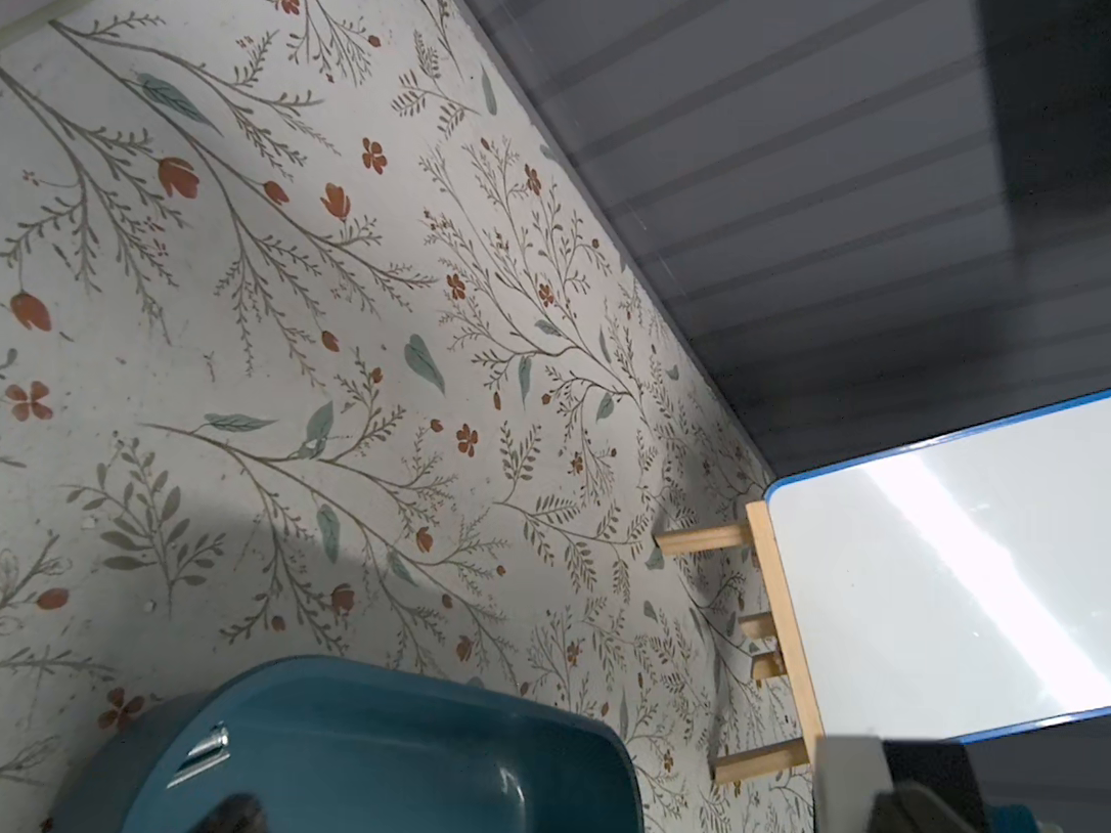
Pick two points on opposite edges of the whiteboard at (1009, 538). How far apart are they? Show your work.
Actual size ≈ 20.3 cm
Edges: (984, 425), (1052, 724)
Size in the image = √((1052 − 984)² + (724 − 425)²) = 307 px
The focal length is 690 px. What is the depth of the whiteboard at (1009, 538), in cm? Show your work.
Distance = focal length × actual size ÷ size in the image = 690 × 20.3 ÷ 307 = 45.6 cm
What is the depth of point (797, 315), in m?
0.63
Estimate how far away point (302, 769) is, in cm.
25.0
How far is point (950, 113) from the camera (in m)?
0.46
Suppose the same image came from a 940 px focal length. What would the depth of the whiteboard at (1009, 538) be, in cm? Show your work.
Distance = focal length × actual size ÷ size in the image = 940 × 20.3 ÷ 307 = 62.2 cm
